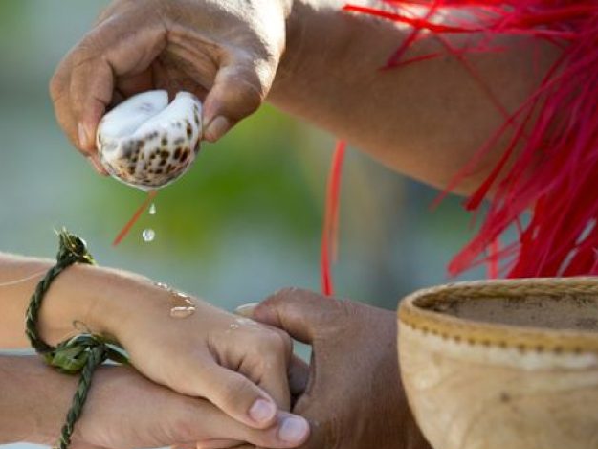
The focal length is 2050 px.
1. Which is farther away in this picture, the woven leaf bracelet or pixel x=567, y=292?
the woven leaf bracelet
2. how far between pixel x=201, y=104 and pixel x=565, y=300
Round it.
1 ft
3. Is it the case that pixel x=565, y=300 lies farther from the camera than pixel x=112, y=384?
nope
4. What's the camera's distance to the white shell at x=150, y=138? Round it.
4 ft
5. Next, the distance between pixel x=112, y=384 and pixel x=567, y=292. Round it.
1 ft
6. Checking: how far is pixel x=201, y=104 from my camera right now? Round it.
4 ft
